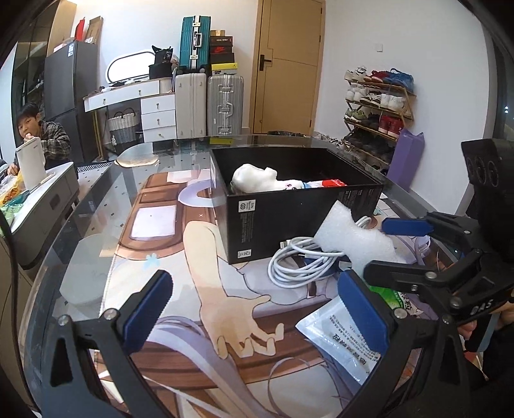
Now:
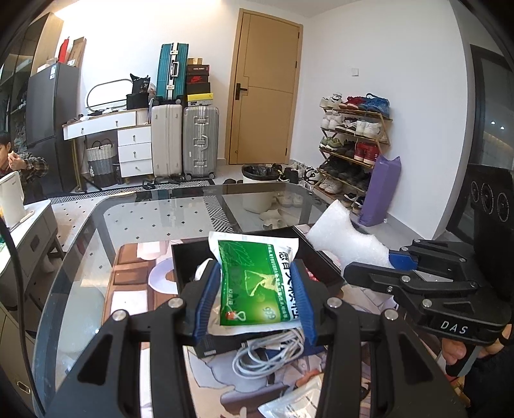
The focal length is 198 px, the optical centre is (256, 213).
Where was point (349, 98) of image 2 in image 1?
[374, 72]
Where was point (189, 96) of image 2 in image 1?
[213, 66]
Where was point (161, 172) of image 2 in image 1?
[185, 138]
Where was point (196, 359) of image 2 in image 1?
[227, 265]
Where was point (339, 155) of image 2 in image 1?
[364, 127]
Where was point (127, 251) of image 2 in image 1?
[156, 178]
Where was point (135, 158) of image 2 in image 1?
[159, 125]
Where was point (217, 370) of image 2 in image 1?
[251, 277]
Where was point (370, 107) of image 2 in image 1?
[394, 81]
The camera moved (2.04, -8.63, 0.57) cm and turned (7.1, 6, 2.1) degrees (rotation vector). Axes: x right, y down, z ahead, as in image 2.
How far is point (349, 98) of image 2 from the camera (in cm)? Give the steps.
Match in image 1: (374, 72)
Lens distortion: too large to triangulate
Depth by eye ≈ 140.9 cm
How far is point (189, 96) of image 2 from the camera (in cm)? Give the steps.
Match in image 1: (213, 66)
Lens distortion: too large to triangulate
Depth by eye ≈ 159.8 cm
